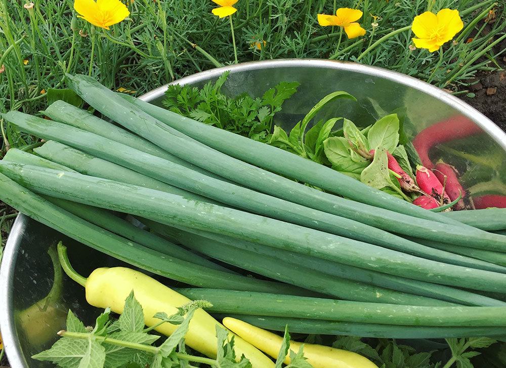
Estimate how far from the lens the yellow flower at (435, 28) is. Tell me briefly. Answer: The yellow flower at (435, 28) sits about 528 millimeters away.
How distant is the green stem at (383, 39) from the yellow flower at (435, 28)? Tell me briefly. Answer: That's roughly 54 millimeters.
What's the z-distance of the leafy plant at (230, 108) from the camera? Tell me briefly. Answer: 541 millimeters, roughly.
